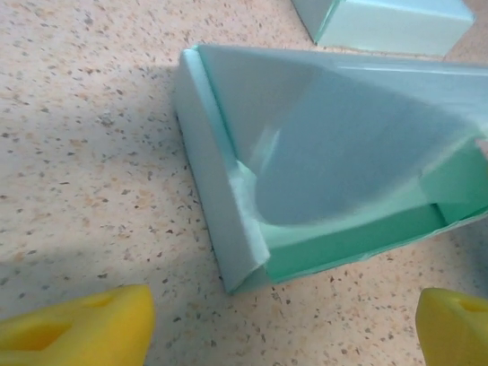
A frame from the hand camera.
- How much left-right adjustment before the fingers are lined up with the pale green open paper box at (352, 178)? Use a full sentence.
- The side-to-side move that centers the gripper on the pale green open paper box at (352, 178) is 1.5 cm right.
- Estimate the vertical offset, in the gripper's own frame, from the end-effector axis to the pale green open paper box at (352, 178). Use a full sentence.
- In the end effector frame, the vertical misalignment between the approach axis and the pale green open paper box at (352, 178) is 3.8 cm up.
